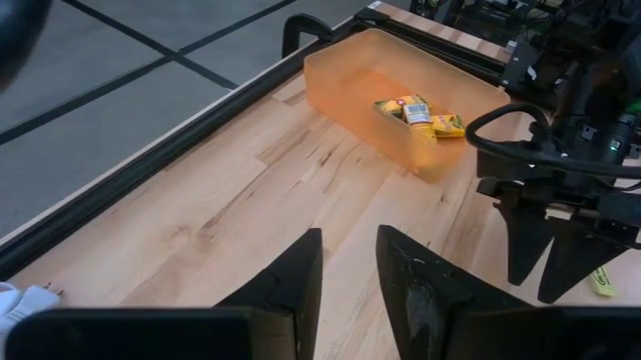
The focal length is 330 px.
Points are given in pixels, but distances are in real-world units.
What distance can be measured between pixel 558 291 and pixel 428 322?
263 millimetres

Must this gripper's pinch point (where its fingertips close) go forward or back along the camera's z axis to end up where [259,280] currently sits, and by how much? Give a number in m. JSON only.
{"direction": "back", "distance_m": 0.042}

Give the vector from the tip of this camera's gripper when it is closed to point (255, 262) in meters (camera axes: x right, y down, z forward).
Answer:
(-0.078, 0.061, 0.218)

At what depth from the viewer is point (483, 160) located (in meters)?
0.28

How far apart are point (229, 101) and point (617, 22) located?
16.59 inches

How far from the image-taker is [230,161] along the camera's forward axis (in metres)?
0.41

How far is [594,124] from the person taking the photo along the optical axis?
0.25 m

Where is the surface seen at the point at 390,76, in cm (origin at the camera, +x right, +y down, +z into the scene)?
(12.1, -19.2, 58.0)

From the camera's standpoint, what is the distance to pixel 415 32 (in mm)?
677

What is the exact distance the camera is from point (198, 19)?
2516mm

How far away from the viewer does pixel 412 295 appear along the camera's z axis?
75mm

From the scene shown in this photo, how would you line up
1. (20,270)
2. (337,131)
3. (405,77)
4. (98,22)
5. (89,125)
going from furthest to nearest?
(98,22) > (89,125) > (405,77) > (337,131) > (20,270)

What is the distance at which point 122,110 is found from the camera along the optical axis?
5.771 feet

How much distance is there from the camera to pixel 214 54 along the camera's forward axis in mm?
2215

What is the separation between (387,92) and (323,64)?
12.7 cm

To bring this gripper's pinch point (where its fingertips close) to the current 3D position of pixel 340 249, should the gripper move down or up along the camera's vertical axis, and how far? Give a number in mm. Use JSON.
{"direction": "down", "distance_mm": 52}

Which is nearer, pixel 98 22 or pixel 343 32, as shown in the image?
pixel 343 32

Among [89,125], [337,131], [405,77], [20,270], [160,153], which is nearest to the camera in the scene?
[20,270]

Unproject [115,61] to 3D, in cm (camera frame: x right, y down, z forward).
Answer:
(-131.3, -77.4, 203.6)

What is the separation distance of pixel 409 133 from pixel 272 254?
0.724 ft

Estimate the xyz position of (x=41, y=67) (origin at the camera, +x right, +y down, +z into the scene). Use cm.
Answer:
(-167.9, -69.3, 191.6)

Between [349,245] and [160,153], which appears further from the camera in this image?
[160,153]

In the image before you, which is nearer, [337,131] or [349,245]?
[349,245]

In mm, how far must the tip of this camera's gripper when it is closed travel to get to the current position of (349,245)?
249

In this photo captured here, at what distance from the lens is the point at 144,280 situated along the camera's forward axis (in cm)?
30.2

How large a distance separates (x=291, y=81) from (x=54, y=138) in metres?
1.65

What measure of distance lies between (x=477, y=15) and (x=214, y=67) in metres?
2.02
